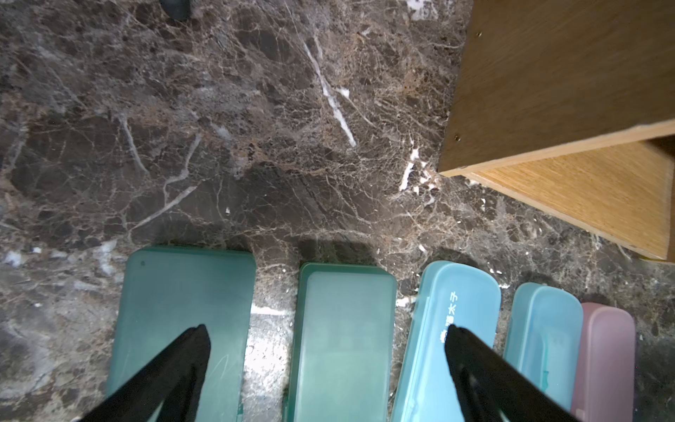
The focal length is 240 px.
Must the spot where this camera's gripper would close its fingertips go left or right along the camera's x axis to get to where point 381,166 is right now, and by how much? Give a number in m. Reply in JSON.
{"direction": "right", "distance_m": 0.042}

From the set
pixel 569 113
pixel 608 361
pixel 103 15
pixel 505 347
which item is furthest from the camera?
pixel 608 361

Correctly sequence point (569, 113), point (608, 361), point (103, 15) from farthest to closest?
point (608, 361) > point (103, 15) > point (569, 113)

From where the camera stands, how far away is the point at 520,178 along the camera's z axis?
0.708 ft

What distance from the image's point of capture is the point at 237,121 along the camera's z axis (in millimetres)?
172

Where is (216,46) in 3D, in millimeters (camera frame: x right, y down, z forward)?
(-83, -107, 170)

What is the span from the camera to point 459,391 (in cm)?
8.9

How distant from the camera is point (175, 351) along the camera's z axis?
76 millimetres

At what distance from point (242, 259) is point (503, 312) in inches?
9.78

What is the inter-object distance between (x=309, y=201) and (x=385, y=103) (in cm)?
10.5

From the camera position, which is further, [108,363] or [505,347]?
[505,347]

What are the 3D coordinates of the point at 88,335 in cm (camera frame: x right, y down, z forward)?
(-14.8, 7.4, 14.3)

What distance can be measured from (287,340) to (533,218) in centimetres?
26.7

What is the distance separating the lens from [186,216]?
0.525 ft

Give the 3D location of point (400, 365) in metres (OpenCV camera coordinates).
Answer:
(0.057, 0.126, 0.198)

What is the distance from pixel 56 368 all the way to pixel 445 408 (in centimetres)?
26.1

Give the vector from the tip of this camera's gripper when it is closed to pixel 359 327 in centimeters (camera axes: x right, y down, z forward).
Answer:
(1.8, 2.8, 6.7)

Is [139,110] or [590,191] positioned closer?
[139,110]

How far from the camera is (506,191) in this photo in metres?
0.218

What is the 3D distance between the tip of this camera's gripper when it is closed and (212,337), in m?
0.084

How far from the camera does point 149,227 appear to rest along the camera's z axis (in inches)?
6.06

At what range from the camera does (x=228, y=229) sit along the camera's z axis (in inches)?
6.57

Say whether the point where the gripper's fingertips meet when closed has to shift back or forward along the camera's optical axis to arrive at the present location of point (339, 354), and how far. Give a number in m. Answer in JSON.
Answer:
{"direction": "forward", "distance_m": 0.062}

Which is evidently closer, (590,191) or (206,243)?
(206,243)

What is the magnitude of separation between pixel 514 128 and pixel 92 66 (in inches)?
10.75

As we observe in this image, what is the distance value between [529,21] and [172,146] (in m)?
0.261

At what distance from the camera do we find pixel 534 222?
0.813ft
